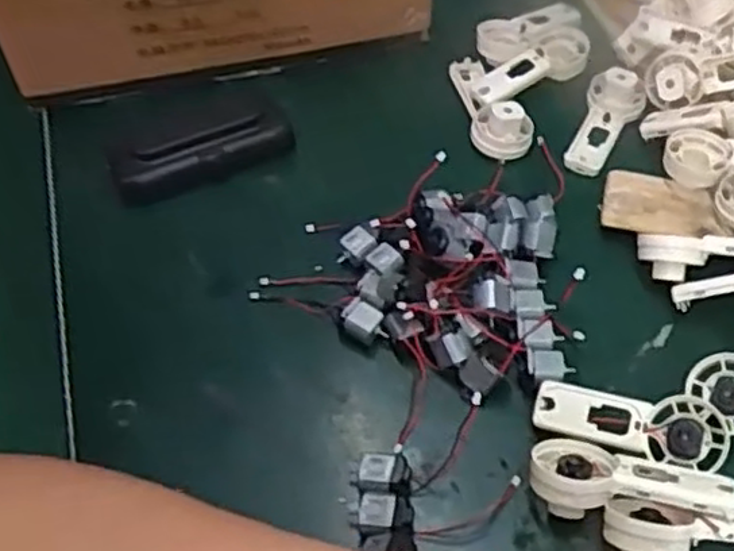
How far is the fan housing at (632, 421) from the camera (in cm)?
41.5
